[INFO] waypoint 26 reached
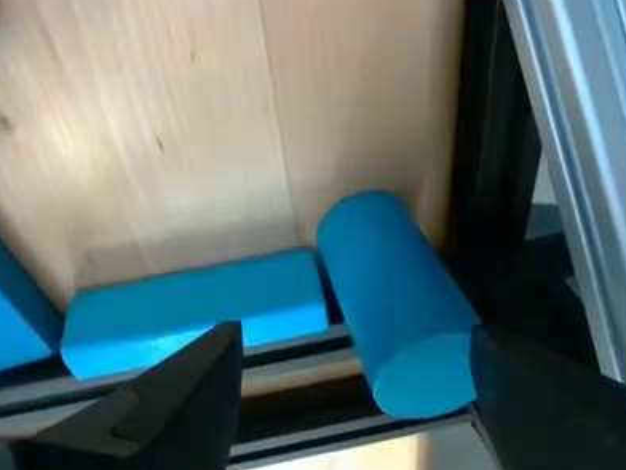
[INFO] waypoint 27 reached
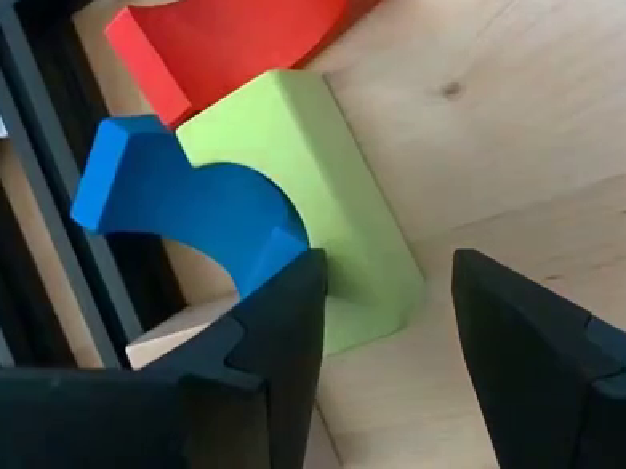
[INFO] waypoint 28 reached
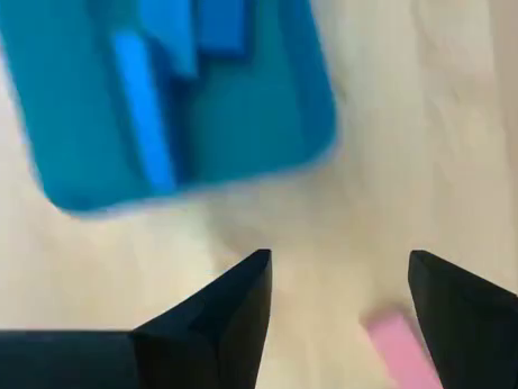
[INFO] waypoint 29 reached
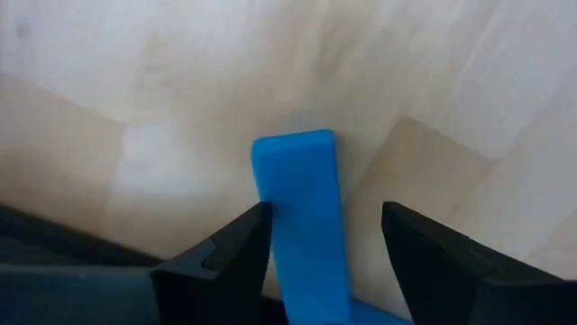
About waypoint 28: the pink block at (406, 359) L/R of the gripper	right
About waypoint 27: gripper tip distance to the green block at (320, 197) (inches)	0.8
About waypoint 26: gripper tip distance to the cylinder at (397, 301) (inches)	0.9
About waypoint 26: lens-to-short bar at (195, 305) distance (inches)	6.1
